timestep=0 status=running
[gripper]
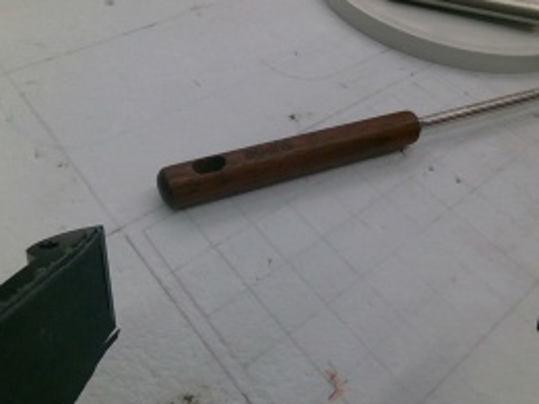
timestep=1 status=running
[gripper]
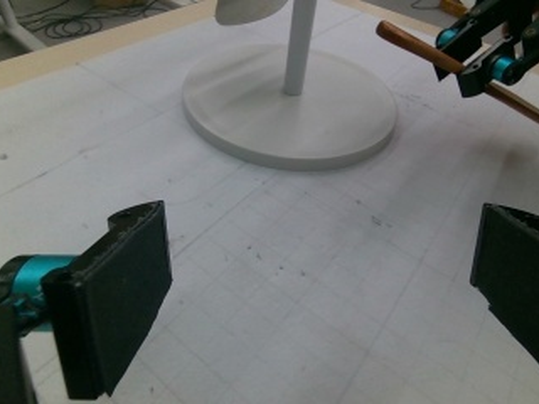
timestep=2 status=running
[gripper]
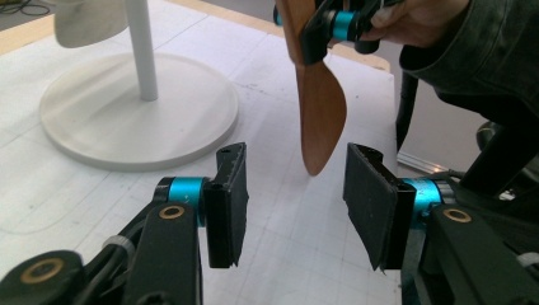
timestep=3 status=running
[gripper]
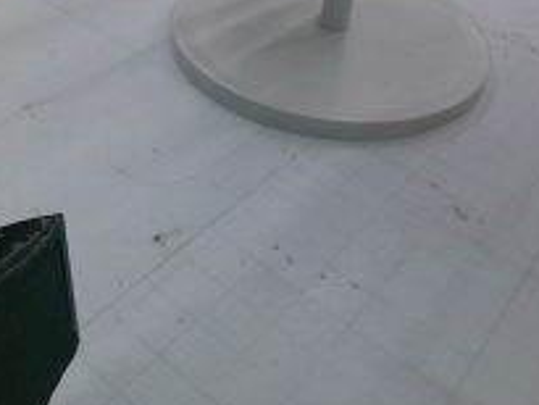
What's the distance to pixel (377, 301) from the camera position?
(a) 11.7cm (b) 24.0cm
(b) 24.0cm
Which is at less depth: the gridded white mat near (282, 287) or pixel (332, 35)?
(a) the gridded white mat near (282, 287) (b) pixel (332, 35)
(a) the gridded white mat near (282, 287)
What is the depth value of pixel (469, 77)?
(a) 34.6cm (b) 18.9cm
(a) 34.6cm
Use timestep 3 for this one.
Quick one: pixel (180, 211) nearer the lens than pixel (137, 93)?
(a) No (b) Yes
(b) Yes
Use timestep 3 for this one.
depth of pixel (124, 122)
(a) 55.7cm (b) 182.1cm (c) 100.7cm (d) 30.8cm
(d) 30.8cm
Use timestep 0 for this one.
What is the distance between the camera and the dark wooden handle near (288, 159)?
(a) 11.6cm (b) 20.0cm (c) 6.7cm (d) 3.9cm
(b) 20.0cm
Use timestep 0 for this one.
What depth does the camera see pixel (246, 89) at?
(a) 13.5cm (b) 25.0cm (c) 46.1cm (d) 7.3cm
(b) 25.0cm
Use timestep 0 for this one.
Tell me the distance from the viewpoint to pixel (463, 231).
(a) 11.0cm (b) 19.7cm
(b) 19.7cm
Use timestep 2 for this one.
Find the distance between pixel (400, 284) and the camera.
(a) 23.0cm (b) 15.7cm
(a) 23.0cm
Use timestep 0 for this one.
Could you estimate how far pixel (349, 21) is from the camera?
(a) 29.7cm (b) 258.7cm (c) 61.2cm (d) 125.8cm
(a) 29.7cm
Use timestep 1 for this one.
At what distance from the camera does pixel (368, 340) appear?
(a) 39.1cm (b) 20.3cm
(b) 20.3cm
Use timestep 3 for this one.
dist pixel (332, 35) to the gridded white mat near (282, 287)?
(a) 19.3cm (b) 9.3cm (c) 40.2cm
(a) 19.3cm
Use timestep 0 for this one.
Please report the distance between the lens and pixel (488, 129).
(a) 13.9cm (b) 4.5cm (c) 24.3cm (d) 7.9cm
(c) 24.3cm
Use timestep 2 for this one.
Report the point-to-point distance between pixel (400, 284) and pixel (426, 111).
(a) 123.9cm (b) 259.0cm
(a) 123.9cm
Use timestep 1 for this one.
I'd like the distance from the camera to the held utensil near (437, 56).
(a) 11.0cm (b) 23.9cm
(b) 23.9cm
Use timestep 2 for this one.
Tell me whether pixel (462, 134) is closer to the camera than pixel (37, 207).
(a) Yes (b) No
(b) No
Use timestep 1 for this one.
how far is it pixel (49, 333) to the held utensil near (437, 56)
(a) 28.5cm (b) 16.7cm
(a) 28.5cm
